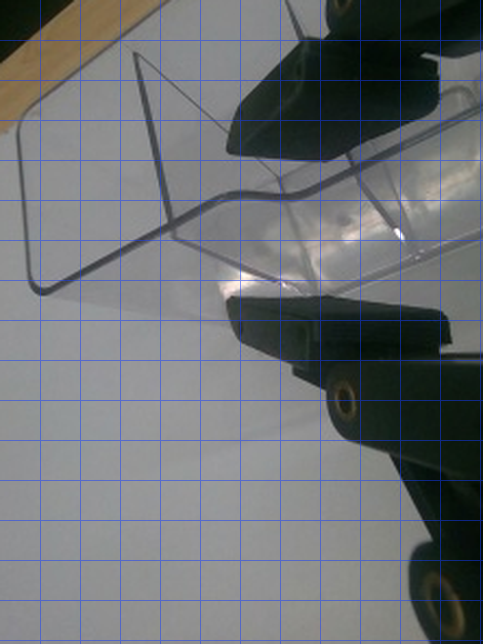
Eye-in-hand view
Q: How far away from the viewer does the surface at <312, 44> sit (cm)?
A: 6.8
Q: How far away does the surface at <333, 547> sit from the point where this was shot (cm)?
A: 17.7
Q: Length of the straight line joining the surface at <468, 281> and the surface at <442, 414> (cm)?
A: 13.0
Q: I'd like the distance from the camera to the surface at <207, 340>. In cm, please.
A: 21.6
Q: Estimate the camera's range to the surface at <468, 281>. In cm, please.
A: 16.6
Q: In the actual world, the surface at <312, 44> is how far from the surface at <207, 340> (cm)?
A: 15.9
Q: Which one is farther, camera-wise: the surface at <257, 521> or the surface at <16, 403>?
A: surface at <16, 403>
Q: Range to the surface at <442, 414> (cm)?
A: 5.2
